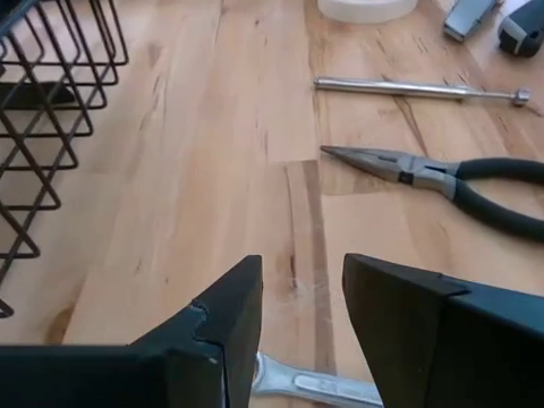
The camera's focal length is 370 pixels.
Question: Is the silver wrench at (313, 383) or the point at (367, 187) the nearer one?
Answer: silver wrench at (313, 383)

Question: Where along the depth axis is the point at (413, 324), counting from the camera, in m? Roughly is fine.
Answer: 0.07

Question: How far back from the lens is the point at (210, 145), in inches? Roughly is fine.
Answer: 10

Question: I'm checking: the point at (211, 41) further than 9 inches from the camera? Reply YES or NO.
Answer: YES

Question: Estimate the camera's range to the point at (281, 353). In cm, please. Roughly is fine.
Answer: 16

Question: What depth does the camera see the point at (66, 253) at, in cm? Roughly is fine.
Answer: 21

